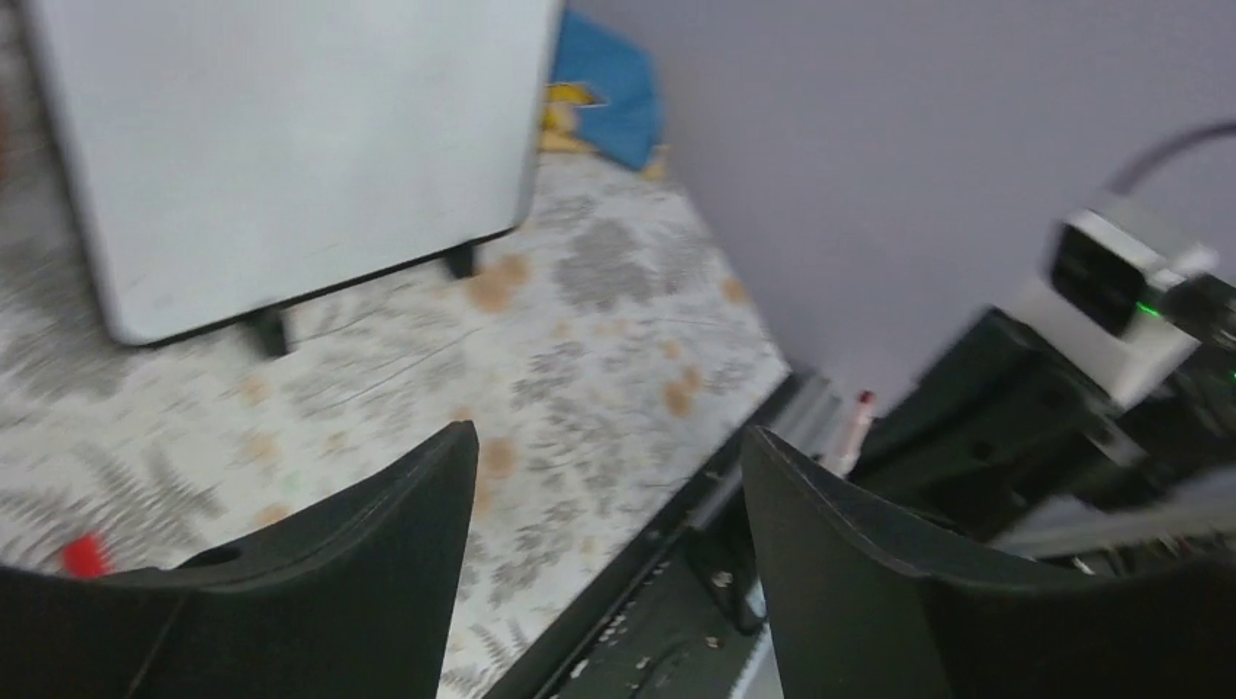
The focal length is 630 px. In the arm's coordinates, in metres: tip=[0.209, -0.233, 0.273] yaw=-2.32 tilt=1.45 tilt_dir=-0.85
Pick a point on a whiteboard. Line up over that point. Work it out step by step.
Whiteboard: pixel (298, 137)
Going straight down, the gripper lands at: (283, 591)
Offset right in the picture: about -0.074 m (measured parallel to the ground, though from here the point appears right of the landing spot)
Offset up in the picture: about 0.195 m
Picture right, in the arm's axes = (cos(yaw), sin(yaw)) = (cos(-2.32), sin(-2.32)) = (-0.681, -0.732)
Picture up, in the arm's axes = (-sin(yaw), cos(yaw)) = (0.732, -0.681)
Move = offset right * picture right + offset up * picture up = -0.074 * (-0.681, -0.732) + 0.195 * (0.732, -0.681) = (0.193, -0.079) m
Goal = tip + move = (0.209, -0.233) + (0.193, -0.079) = (0.402, -0.312) m
Distance to move = sqrt(0.193^2 + (-0.079)^2) = 0.209 m
Lined up before the move (within 0.02 m)? 0.209 >= 0.02, so no
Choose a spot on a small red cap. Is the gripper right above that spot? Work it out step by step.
Small red cap: pixel (83, 552)
Going straight down, the gripper lands at: (283, 591)
Offset right in the picture: about -0.086 m
Offset up in the picture: about 0.005 m
Picture right, in the arm's axes = (cos(yaw), sin(yaw)) = (cos(-2.32), sin(-2.32)) = (-0.681, -0.732)
Picture up, in the arm's axes = (-sin(yaw), cos(yaw)) = (0.732, -0.681)
Move = offset right * picture right + offset up * picture up = -0.086 * (-0.681, -0.732) + 0.005 * (0.732, -0.681) = (0.062, 0.060) m
Goal = tip + move = (0.209, -0.233) + (0.062, 0.060) = (0.271, -0.173) m
Distance to move = sqrt(0.062^2 + 0.060^2) = 0.086 m
Lined up (within 0.02 m)? 0.086 >= 0.02, so no
